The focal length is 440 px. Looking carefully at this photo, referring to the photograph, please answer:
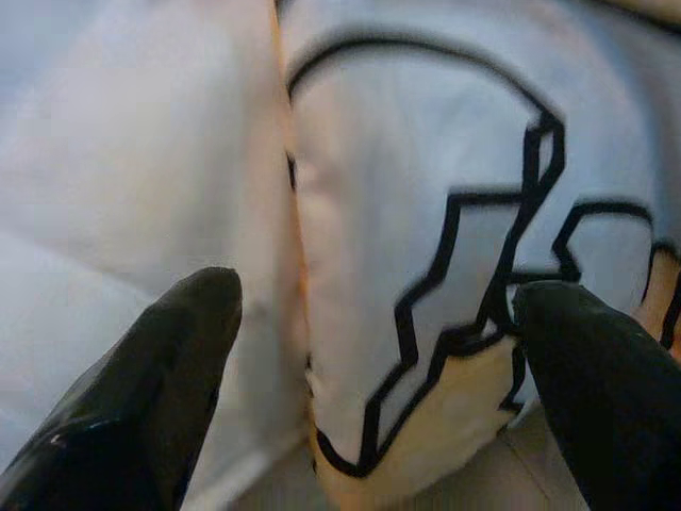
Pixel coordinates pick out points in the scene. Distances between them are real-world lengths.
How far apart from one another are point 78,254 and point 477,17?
0.409ft

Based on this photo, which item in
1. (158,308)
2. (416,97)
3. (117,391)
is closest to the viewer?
(117,391)

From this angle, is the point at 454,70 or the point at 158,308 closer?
the point at 158,308

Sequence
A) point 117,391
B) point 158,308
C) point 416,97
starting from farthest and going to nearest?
point 416,97 > point 158,308 > point 117,391

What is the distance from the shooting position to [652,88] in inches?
5.15

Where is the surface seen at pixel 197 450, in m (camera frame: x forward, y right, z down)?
(0.075, -0.026, 0.034)

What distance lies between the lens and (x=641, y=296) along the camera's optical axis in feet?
0.53

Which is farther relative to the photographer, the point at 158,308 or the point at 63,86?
the point at 63,86

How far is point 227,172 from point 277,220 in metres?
0.02

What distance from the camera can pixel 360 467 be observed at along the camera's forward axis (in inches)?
5.62

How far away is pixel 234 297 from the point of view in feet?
0.34

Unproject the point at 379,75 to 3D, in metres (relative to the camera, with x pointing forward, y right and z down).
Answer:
(0.110, 0.009, -0.046)

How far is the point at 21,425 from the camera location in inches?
3.96

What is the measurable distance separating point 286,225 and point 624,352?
8.3cm

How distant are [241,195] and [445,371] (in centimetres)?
8.2

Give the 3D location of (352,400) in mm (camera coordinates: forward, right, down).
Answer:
(128, 2, 43)

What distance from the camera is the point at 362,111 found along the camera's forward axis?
0.11m

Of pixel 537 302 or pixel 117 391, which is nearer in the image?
pixel 117 391

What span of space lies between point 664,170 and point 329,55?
0.388 feet

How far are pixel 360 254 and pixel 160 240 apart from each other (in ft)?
0.17

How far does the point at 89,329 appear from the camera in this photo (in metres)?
0.11

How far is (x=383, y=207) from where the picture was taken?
0.369ft

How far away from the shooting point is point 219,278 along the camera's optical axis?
10.2 cm
